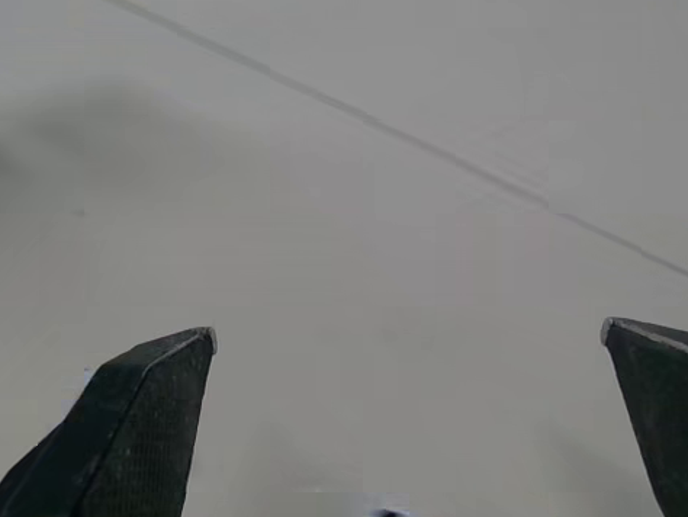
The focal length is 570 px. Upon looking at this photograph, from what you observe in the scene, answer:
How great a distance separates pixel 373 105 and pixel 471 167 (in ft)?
0.244

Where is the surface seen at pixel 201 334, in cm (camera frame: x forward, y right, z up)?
(9.8, -2.4, -1.3)

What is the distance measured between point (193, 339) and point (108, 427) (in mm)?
31

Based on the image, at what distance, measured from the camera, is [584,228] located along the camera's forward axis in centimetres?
22.7

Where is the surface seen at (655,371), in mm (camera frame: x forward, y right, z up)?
(83, 47, -17)

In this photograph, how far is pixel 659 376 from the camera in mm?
81

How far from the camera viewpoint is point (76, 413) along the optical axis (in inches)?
2.62

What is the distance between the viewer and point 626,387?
9.2cm

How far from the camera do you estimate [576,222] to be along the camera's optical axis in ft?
0.752

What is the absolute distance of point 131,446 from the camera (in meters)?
0.067

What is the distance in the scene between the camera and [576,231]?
0.225 meters

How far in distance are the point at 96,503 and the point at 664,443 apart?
7.6 cm

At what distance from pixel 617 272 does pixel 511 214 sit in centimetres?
4.9

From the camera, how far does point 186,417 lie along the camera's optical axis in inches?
3.46

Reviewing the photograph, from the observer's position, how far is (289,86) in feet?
1.073

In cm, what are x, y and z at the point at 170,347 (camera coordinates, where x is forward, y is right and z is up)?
(8.5, -2.6, -1.3)
